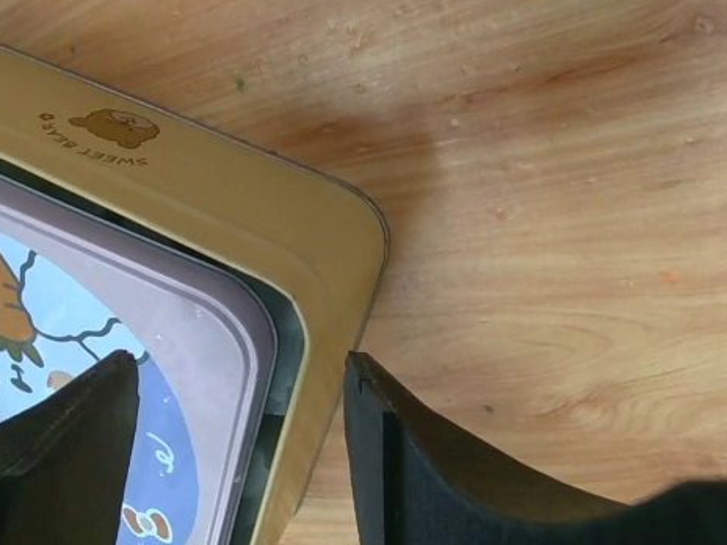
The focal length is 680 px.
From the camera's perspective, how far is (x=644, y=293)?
0.198 meters

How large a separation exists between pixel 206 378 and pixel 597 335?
0.115 meters

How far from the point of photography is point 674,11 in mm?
163

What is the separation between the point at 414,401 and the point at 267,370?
0.239ft

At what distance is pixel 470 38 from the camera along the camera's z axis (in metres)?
0.179

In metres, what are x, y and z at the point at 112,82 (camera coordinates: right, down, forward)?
(-0.087, -0.066, 0.225)

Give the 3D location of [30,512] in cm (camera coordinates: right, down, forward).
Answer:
(-4.0, 2.9, 7.5)

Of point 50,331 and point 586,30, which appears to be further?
point 50,331

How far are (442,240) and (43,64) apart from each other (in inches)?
6.04

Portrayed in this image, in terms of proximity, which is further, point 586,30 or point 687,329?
point 687,329

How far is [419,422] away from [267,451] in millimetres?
106

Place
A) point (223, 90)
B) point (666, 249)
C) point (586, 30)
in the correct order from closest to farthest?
point (586, 30) → point (666, 249) → point (223, 90)

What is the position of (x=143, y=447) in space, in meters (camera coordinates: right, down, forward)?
(-0.073, 0.058, 0.215)

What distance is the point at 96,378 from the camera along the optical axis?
11.7cm

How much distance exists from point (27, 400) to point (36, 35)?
13.2 cm

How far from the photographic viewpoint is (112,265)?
0.570 ft

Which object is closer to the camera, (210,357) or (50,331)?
(210,357)

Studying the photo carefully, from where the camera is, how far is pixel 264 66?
0.203 m

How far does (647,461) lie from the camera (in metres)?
0.225

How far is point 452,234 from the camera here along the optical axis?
209 millimetres

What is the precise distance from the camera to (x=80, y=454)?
3.76 inches

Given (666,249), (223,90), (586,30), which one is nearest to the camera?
(586,30)

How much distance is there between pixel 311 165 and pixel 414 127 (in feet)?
0.120
